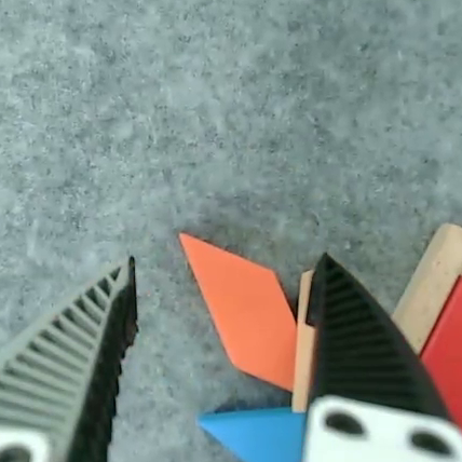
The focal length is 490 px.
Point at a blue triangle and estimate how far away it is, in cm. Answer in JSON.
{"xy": [265, 437], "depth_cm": 15.9}
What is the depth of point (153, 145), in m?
0.178
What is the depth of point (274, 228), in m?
0.175
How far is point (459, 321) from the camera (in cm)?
16.6
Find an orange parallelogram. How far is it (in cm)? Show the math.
Location: (243, 294)
Edge pixels: (214, 321), (283, 292)
Size in pixels = sqrt((283 - 214)^2 + (321 - 292)^2) = 75 px
Real size: about 2.5 cm
Distance = focal length * real size / size in pixels = 490 * 2.5 / 75 = 16.3 cm
